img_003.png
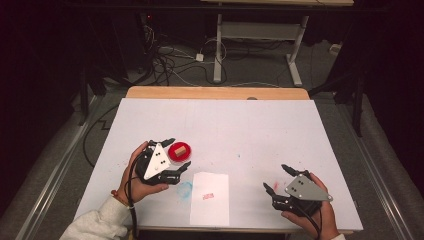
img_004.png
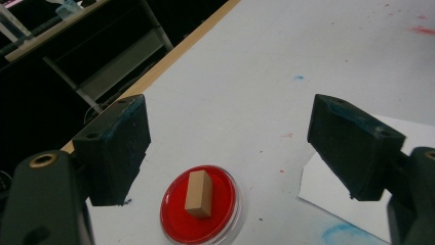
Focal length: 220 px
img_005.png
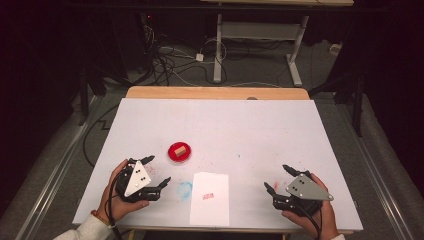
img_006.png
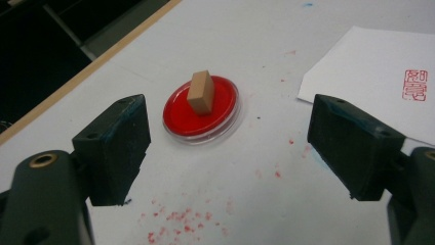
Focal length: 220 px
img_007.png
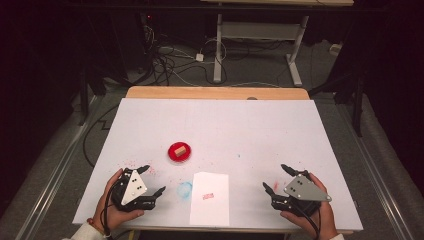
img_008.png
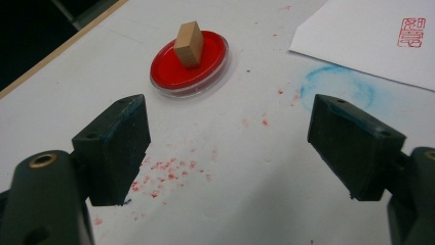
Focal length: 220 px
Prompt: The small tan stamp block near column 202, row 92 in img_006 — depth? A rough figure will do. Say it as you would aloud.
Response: Nineteen centimetres

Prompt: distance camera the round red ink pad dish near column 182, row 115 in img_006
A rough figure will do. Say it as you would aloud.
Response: Twenty-two centimetres

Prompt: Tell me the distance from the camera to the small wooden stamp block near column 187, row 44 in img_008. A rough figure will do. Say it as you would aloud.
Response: Eighteen centimetres

